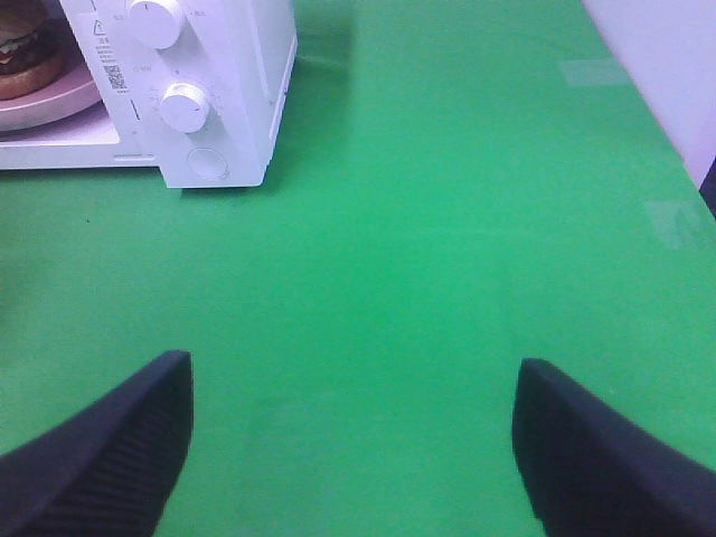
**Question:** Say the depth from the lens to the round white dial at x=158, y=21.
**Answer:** about 39.6 cm

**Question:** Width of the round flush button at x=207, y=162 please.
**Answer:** about 3.4 cm

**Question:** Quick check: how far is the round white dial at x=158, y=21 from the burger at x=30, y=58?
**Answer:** about 25.9 cm

